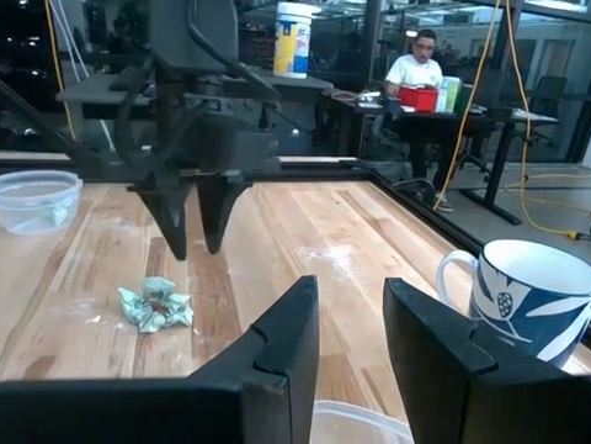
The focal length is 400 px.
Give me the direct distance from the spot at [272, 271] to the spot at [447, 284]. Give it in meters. Around 0.204m.
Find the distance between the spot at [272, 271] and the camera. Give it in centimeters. Around 46.0cm.
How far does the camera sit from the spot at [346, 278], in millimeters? Around 456mm.
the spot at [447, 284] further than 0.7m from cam No.
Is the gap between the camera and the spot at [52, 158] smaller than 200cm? Yes.
